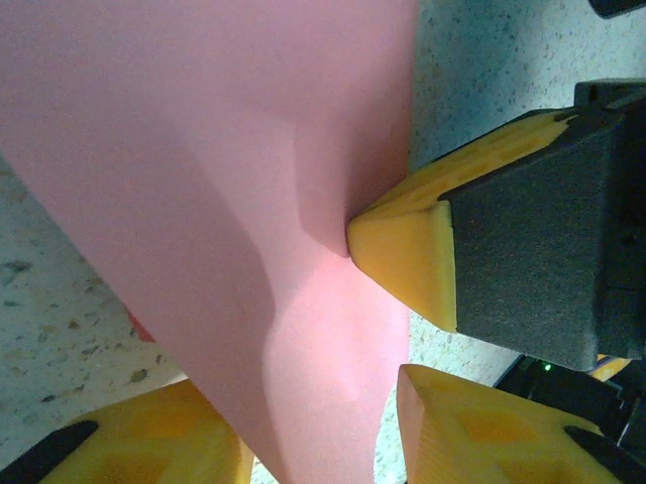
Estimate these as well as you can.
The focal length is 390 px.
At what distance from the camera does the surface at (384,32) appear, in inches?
Maybe 4.1 inches.
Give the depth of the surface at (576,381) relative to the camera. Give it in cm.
32.4 centimeters, roughly.
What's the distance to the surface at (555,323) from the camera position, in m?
Roughly 0.089 meters.
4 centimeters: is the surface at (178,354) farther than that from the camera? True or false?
true
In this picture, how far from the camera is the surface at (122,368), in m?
Roughly 0.086 meters.
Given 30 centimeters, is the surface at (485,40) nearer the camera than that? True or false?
true
